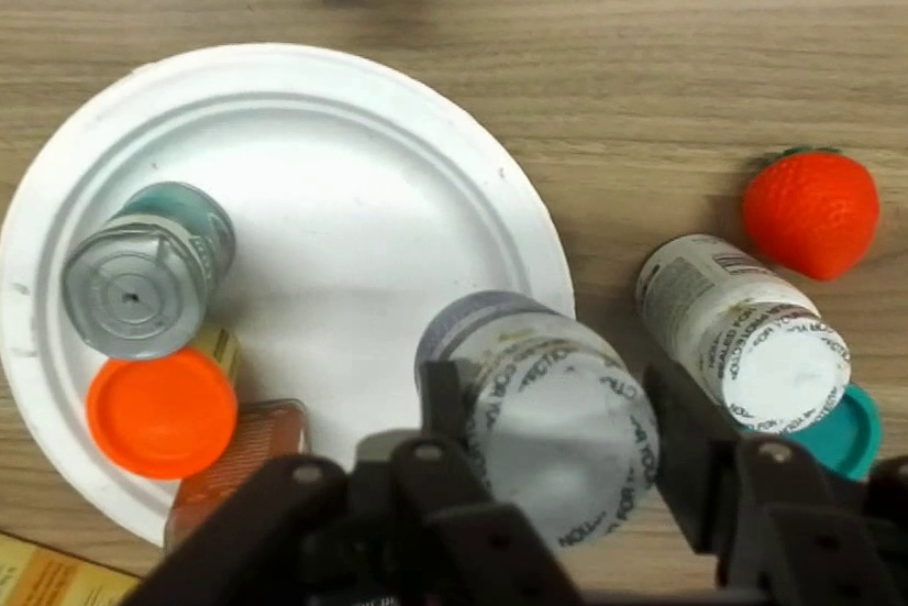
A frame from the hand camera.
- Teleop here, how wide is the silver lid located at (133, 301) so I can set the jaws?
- 41 mm
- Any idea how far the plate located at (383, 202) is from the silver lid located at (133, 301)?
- 102 mm or so.
